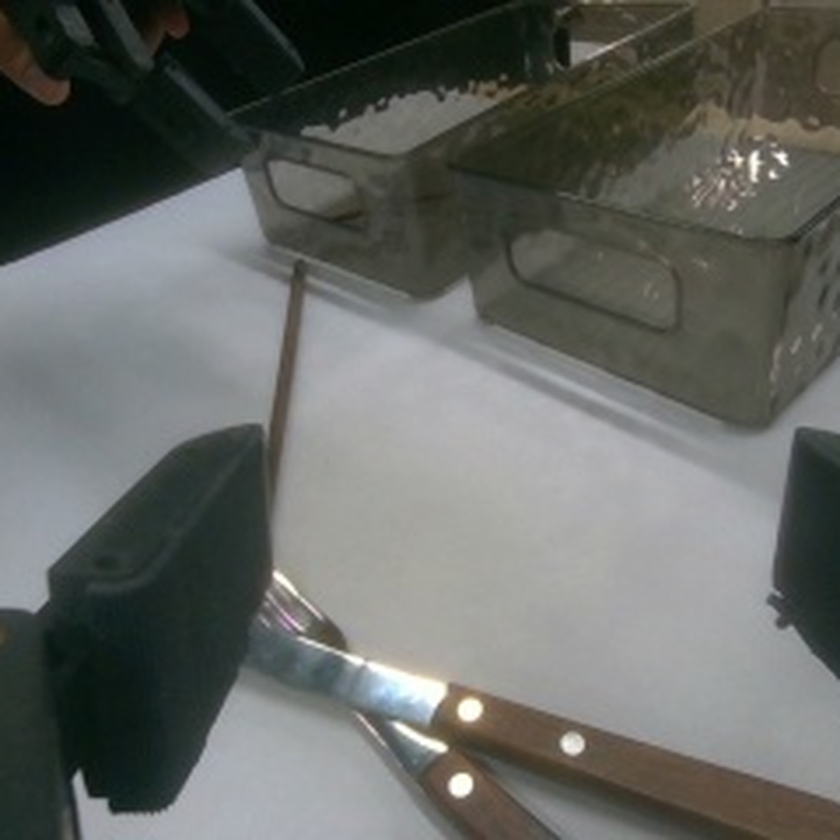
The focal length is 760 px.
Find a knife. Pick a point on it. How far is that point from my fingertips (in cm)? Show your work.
Where the fingertips would meet: pixel (514, 464), depth: about 11.2 cm
Knife: pixel (705, 796), depth: about 17.4 cm
Ahead = object depth - fingertip depth = 17.4 - 11.2 = 6.2 cm
Right of the fingertips: about 4.9 cm
Down from the fingertips: about 8.0 cm
Total distance = sqrt(ahead^2 + right^2 + down^2) = sqrt(6.2^2 + 4.9^2 + 8.0^2) = 11.2 cm
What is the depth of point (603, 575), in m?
0.237
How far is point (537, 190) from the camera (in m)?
0.284
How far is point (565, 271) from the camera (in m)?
0.300
